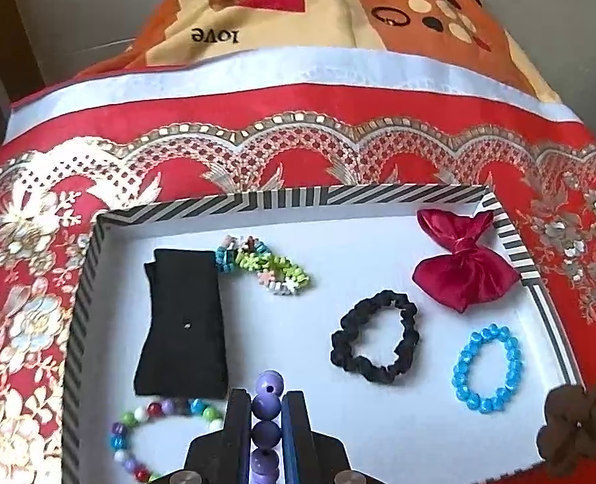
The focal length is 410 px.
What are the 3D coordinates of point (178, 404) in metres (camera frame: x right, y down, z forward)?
(-0.074, 0.099, 0.229)

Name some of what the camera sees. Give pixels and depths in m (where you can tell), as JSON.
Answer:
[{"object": "red bow", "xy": [463, 267], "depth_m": 0.291}, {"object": "pastel bracelet", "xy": [269, 267]}, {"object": "black scrunchie", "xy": [377, 336], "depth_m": 0.274}, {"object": "black pouch", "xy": [183, 326], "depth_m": 0.241}, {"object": "blue bracelet", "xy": [489, 369]}, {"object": "multicoloured bead bracelet", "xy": [163, 434]}]

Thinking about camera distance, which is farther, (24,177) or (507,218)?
(24,177)

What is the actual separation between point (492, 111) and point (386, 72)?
128 millimetres

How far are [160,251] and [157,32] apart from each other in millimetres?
337

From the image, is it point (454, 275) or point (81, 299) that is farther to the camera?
point (454, 275)

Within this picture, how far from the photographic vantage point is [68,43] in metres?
0.616

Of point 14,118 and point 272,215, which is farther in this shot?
point 14,118

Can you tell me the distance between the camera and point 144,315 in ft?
0.905

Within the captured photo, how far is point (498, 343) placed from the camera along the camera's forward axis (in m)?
0.274

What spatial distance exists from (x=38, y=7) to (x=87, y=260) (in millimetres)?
618

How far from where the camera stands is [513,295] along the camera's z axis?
0.299m

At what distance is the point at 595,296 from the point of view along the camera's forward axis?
0.312m

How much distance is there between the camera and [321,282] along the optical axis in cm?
30.1

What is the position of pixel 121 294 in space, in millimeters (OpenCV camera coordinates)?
(-133, 37, 285)

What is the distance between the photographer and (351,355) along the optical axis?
256mm

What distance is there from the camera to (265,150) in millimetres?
363

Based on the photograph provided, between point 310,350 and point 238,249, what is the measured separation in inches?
3.63
